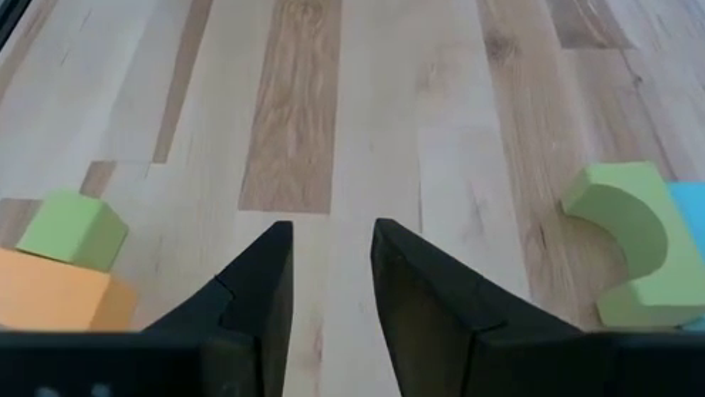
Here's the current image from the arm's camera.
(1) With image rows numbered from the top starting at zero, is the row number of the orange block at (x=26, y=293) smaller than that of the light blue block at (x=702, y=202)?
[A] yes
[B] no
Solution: B
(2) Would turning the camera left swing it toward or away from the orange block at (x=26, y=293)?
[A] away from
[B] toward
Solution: B
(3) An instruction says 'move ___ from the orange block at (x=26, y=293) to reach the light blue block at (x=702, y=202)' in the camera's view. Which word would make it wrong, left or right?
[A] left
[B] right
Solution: A
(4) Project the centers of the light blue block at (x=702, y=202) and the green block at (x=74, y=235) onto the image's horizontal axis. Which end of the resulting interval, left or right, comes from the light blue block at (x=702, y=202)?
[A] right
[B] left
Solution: A
